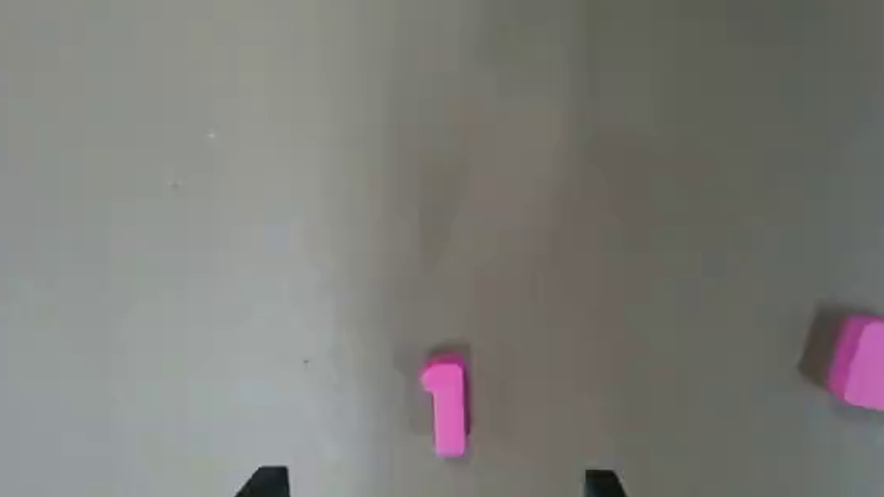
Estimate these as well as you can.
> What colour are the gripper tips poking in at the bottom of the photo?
Black
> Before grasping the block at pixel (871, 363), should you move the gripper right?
yes
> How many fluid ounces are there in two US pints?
Two US pints make 32 US fluid ounces.
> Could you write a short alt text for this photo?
Two pink objects rest on a plain greyish surface, with dark gripper tips showing at the bottom edge.
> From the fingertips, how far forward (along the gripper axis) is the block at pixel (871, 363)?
7.9 cm
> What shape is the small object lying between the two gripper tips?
It is shaped like the numeral 1, a narrow upright bar with a small flag at its top left.
